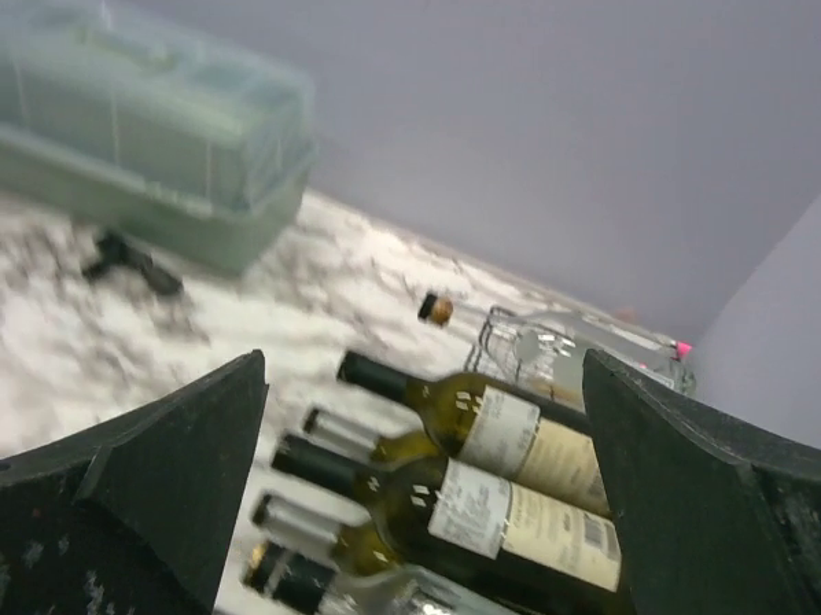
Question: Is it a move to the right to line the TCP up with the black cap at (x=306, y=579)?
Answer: No.

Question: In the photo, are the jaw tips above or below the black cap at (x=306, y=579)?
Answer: Above.

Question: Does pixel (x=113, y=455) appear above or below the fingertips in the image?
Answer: Below.

